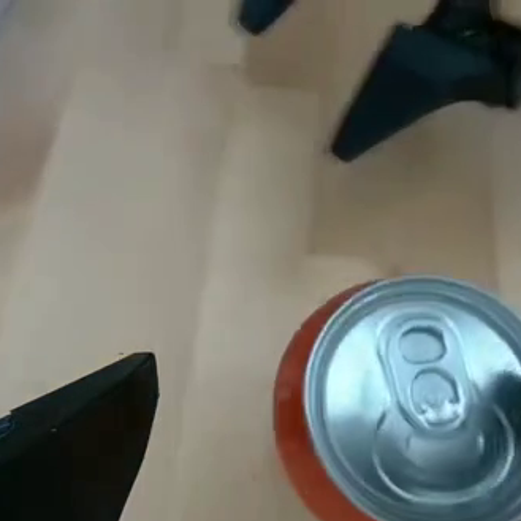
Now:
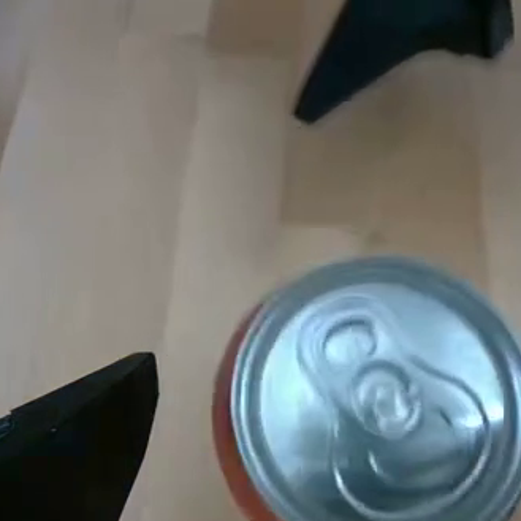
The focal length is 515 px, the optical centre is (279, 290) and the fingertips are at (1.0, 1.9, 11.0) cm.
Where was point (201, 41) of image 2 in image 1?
[239, 73]
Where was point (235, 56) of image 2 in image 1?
[271, 88]
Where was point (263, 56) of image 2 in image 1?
[297, 89]
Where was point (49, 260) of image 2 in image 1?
[85, 274]
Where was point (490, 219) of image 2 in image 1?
[503, 256]
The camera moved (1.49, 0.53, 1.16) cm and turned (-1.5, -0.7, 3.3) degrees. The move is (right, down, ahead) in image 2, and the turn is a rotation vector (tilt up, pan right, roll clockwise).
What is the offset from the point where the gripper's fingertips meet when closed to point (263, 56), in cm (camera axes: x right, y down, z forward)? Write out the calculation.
Match in image 1: (297, 89)
Lens distortion: small
Without the rotation = (297, 89) rotated by (1.5, 0.7, -3.3) degrees = (291, 72)
Shift in x = 291 - 263 = 28 px
Pixels from centre = 291 - 279 = 12 px
Depth = (focal length * move right - pixels from centre * move ahead) / shift = (515 * 1.49 - 12 * 1.16) / 28 = (767.35 - 13.92) / 28 = 753.43 / 28 = 26.9 cm
Right of the camera ~ -0.9 cm
Down from the camera ~ -12.4 cm
From the fingertips = (right, down, depth) - fingertips = (-0.9, -12.4, 26.9) - (1.0, 1.9, 11.0) = (-1.9, -14.3, 15.9) cm
If I closed now, would that point be between the fingertips? no
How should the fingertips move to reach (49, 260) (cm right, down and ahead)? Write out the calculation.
Match in image 1: (85, 274)
Lens distortion: small
Without the rotation = (85, 274) rotated by (1.5, 0.7, -3.3) degrees = (91, 272)
Shift in x = 91 - 49 = 42 px
Pixels from centre = 91 - 279 = -188 px
Depth = (focal length * move right - pixels from centre * move ahead) / shift = (515 * 1.49 - (-188) * 1.16) / 42 = (767.35 - (-218.08)) / 42 = 985.43 / 42 = 23.5 cm
Right of the camera = (x - centre x) * depth / focal length = (49 - 279) * 23.5 / 515 = -10.5 cm
Down from the camera = (y - centre y) * depth / focal length = (260 - 290) * 23.5 / 515 = -1.4 cm
From the fingertips = (right, down, depth) - fingertips = (-10.5, -1.4, 23.5) - (1.0, 1.9, 11.0) = (-11.5, -3.3, 12.5) cm
If I closed now, would that point be between the fingertips? no
